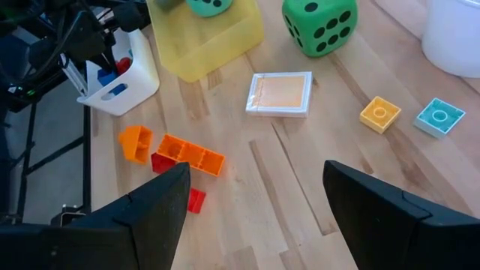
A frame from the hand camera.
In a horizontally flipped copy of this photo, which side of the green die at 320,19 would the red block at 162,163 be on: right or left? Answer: right
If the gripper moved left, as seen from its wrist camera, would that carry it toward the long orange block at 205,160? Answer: yes
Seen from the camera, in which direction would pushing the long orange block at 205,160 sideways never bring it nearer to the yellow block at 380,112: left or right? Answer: left
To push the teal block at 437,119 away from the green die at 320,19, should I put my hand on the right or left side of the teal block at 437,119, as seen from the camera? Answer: left
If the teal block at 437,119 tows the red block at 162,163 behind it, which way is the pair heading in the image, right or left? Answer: right
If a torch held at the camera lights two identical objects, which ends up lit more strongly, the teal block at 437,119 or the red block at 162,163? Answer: the teal block
